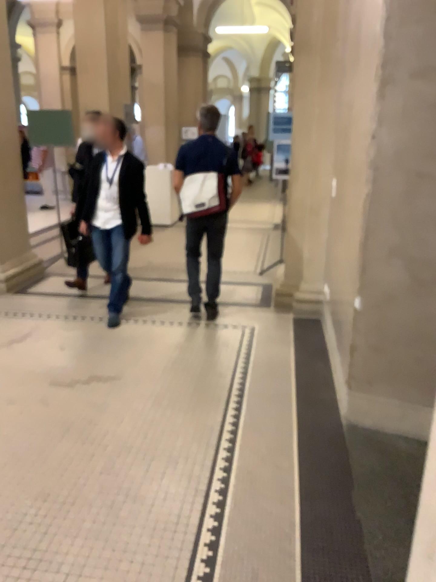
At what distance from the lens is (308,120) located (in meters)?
4.23

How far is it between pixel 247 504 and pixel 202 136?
9.43 ft

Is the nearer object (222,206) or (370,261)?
(370,261)

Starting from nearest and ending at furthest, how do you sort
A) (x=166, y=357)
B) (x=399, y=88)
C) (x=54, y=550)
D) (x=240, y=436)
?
(x=54, y=550)
(x=399, y=88)
(x=240, y=436)
(x=166, y=357)

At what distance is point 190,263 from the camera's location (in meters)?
4.34

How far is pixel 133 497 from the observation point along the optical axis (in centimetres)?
220

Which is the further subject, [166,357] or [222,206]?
[222,206]

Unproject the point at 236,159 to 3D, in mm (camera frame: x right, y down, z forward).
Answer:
(144, -1085, 4090)

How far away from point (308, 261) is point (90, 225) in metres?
2.00

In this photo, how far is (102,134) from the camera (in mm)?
3988

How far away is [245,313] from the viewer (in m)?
4.53

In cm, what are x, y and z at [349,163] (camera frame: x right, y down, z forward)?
(96, -92, 361)

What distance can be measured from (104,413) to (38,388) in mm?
571

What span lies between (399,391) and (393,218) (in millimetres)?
934

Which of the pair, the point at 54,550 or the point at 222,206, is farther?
the point at 222,206

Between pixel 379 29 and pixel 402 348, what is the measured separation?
1.54 metres

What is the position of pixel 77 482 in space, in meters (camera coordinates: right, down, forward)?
(-0.66, 0.90, 2.30)

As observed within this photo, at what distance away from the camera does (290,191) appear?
4574 mm

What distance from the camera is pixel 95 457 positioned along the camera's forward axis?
2471mm

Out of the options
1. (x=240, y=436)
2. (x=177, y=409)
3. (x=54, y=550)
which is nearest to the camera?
(x=54, y=550)

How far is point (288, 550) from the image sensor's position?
1926 millimetres

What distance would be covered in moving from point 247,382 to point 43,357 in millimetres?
1525

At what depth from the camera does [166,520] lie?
6.78ft
